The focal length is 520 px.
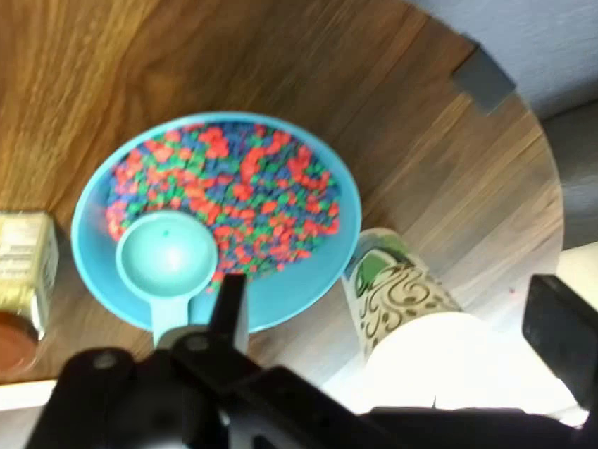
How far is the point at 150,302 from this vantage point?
33.1 centimetres

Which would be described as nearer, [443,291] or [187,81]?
[187,81]

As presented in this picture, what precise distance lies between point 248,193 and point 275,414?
0.239 meters

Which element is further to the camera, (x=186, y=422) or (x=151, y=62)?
(x=151, y=62)

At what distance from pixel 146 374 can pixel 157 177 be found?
0.673 feet

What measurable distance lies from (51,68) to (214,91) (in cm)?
9.3

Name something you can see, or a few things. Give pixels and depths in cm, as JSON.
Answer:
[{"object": "blue bowl", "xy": [284, 299], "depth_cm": 37.5}, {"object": "cereal", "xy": [256, 187], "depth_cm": 31.4}, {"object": "cream coffee cup", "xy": [396, 299], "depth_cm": 35.7}, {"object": "blue spoon", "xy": [167, 256], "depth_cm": 33.0}]

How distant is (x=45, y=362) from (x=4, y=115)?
230mm

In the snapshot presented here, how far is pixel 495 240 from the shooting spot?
475 mm

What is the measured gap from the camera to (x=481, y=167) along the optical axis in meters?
0.416

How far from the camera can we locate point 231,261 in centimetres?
36.1

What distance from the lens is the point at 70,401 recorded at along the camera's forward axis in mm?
94

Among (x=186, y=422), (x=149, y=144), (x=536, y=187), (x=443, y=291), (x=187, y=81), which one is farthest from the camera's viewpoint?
(x=536, y=187)

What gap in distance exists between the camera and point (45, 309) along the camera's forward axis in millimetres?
311

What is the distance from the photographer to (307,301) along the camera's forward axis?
367 millimetres

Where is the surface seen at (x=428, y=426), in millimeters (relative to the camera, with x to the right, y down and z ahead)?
(23, 36, 92)

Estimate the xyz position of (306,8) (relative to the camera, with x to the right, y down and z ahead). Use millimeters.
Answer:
(4, -127, 306)

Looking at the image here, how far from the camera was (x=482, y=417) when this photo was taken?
96mm
